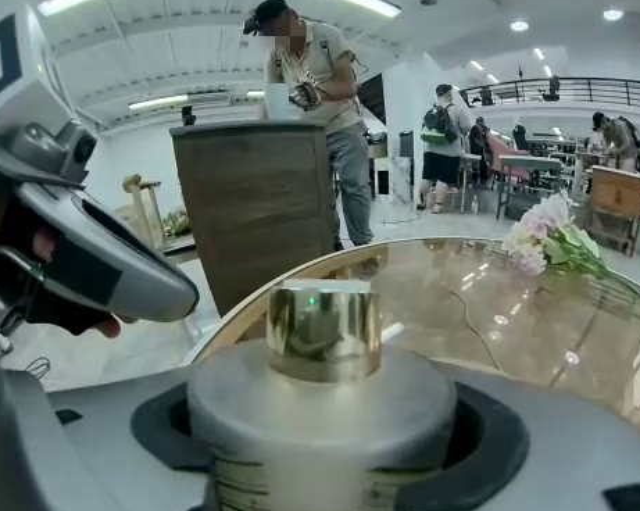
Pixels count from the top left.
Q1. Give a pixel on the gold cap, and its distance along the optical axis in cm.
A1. (324, 333), 4.8 centimetres

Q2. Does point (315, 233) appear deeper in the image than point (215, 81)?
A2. No

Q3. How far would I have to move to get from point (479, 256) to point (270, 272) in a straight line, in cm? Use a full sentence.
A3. As the crow flies, point (479, 256) to point (270, 272) is 59.6 centimetres.

